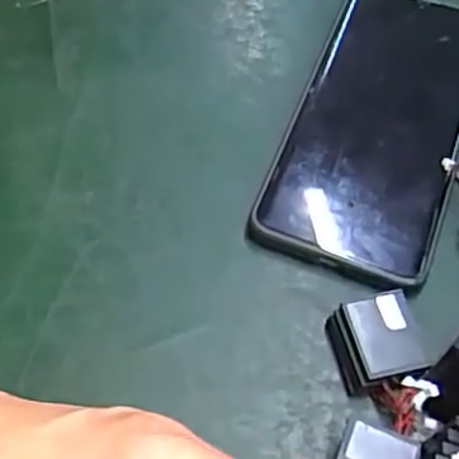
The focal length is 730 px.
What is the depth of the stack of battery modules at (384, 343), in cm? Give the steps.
Endpoints: (360, 299), (391, 380)
Real size ≈ 3.3 cm
Size in the image = √((391 − 360)² + (380 − 299)²) = 87 px
Distance from the camera = focal length × real size / size in the image = 730 × 3.3 / 87 = 27.7 cm
